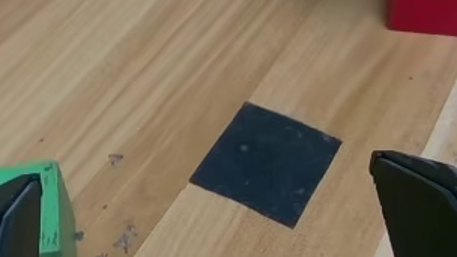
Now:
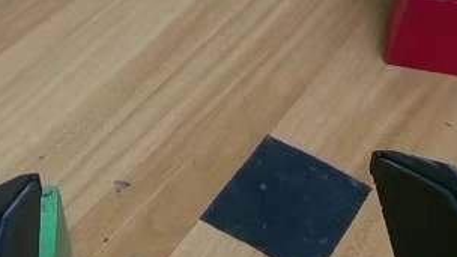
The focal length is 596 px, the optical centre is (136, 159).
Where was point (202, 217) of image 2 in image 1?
[190, 180]
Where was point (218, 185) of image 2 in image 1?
[203, 150]
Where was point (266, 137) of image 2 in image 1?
[245, 103]
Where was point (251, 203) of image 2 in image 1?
[234, 164]
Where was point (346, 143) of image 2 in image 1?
[318, 102]
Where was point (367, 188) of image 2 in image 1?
[338, 142]
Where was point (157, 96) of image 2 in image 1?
[142, 76]
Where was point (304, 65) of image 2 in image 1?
[276, 35]
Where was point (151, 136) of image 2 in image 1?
[139, 111]
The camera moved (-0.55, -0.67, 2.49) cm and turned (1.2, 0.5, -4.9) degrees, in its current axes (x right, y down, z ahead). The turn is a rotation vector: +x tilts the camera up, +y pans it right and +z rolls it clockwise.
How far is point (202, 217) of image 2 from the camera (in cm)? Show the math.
Match in image 1: (190, 180)
Lens distortion: small
Without the rotation = (190, 180) rotated by (-1.2, -0.5, 4.9) degrees = (182, 197)
Disparity in x = 182 - 202 = -20 px
Pixels from centre = 182 - 136 = 46 px
Depth = (focal length * move right - pixels from centre * move ahead) / disparity = (596 * (-0.55) - 46 * 2.49) / (-20) = (-327.8 - 114.54) / (-20) = -442.34 / (-20) = 22.1 cm
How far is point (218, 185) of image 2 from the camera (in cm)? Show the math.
Match in image 1: (203, 150)
Lens distortion: small
Without the rotation = (203, 150) rotated by (-1.2, -0.5, 4.9) degrees = (198, 168)
Disparity in x = 198 - 218 = -20 px
Pixels from centre = 198 - 136 = 62 px
Depth = (focal length * move right - pixels from centre * move ahead) / disparity = (596 * (-0.55) - 62 * 2.49) / (-20) = (-327.8 - 154.38) / (-20) = -482.18 / (-20) = 24.1 cm
